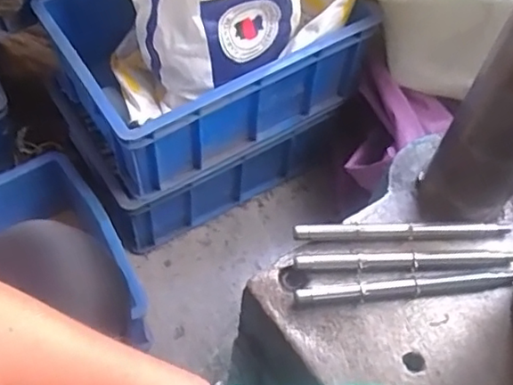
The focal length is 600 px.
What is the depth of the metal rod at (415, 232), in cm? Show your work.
Endpoints: (293, 234), (511, 230)
Real size ≈ 16.6 cm
Size in the image = √((511 - 293)² + (234 - 230)²) = 218 px
Distance = focal length × real size / size in the image = 600 × 16.6 / 218 = 45.7 cm
